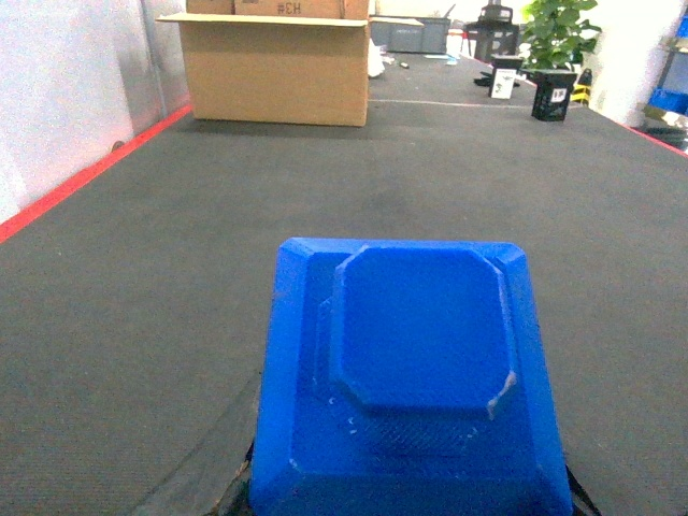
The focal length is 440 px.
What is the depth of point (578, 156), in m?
1.009
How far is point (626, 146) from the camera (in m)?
1.091
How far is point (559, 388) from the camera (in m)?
0.393
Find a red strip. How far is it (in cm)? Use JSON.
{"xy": [84, 176], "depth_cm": 82.0}
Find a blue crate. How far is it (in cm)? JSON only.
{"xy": [406, 405], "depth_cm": 6.1}
